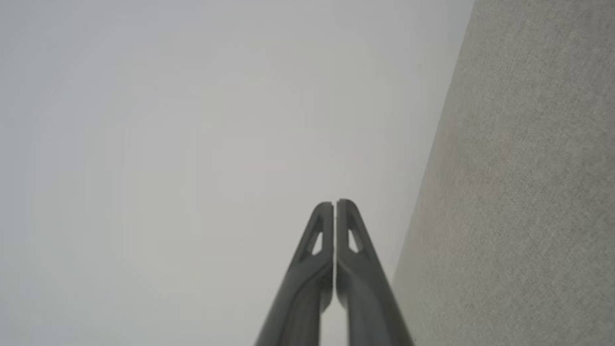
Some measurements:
Where along the depth axis is point <23, 282>, counting from the camera, in centimeters?
75.9 centimetres

Can you tell how far point <157, 173> is from the camera, in centimeters?
64.7 centimetres

What's the distance to point <62, 125> from the camera position, in centimeters?
59.2 centimetres

